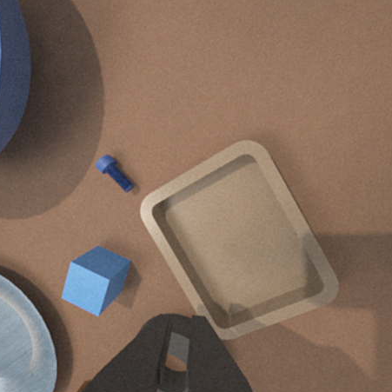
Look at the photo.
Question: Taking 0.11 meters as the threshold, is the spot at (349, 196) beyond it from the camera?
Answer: yes

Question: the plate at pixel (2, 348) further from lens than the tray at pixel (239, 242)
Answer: yes

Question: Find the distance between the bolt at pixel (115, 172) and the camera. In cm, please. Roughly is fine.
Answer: about 17 centimeters

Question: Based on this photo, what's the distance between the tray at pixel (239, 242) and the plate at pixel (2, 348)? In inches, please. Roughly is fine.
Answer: about 9 inches

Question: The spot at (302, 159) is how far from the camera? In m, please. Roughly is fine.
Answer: about 0.15 meters

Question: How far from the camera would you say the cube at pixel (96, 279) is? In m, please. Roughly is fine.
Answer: about 0.16 meters

